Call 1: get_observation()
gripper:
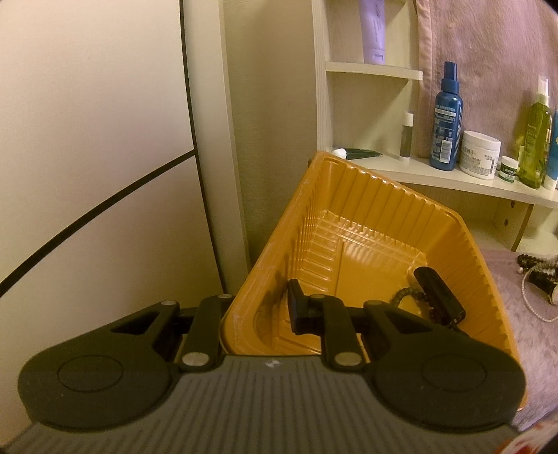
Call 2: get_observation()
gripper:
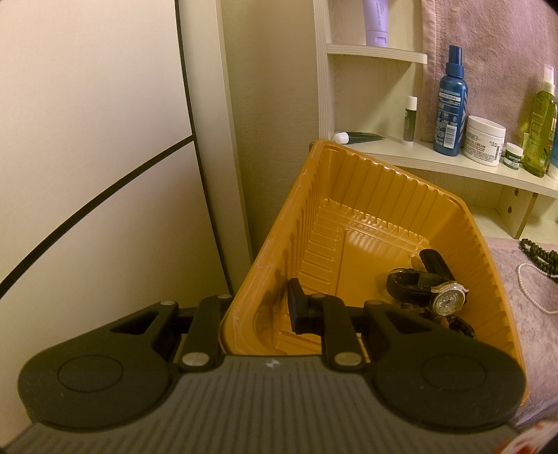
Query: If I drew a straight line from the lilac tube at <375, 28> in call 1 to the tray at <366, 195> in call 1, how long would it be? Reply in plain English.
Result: As the crow flies, the lilac tube at <375, 28> in call 1 to the tray at <366, 195> in call 1 is 8.6 inches.
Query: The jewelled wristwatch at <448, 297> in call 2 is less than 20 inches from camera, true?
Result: yes
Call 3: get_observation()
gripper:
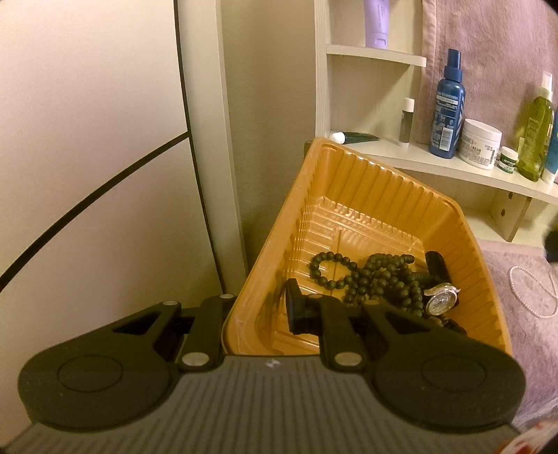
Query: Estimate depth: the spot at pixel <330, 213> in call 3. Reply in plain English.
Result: Along the camera's viewing axis, the spot at pixel <330, 213> in call 3 is 11.6 inches out.
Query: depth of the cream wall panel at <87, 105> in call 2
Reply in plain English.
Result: In camera coordinates, the cream wall panel at <87, 105> in call 2 has a depth of 8.0 inches.
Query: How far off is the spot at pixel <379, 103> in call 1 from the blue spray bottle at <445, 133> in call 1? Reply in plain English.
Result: Taking depth into account, the blue spray bottle at <445, 133> in call 1 and the spot at pixel <379, 103> in call 1 are 4.4 inches apart.
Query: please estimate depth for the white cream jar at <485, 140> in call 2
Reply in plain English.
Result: Seen from the camera, the white cream jar at <485, 140> in call 2 lies at a depth of 10.0 inches.
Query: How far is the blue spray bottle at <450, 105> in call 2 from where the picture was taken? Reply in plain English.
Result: Measured from the camera, the blue spray bottle at <450, 105> in call 2 is 10.1 inches away.
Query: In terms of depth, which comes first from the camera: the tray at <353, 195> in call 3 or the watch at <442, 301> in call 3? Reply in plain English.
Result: Comparing the tray at <353, 195> in call 3 with the watch at <442, 301> in call 3, the nearer to the camera is the watch.
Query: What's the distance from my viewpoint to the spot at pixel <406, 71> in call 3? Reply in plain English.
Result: The spot at pixel <406, 71> in call 3 has a depth from the camera of 11.7 inches.
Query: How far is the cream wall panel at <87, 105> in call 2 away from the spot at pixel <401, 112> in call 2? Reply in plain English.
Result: The real-world distance between the cream wall panel at <87, 105> in call 2 and the spot at pixel <401, 112> in call 2 is approximately 16.2 inches.
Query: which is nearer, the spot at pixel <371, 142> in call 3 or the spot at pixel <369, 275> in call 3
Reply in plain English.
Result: Of the spot at pixel <369, 275> in call 3 and the spot at pixel <371, 142> in call 3, the one nearer the lens is the spot at pixel <369, 275> in call 3.
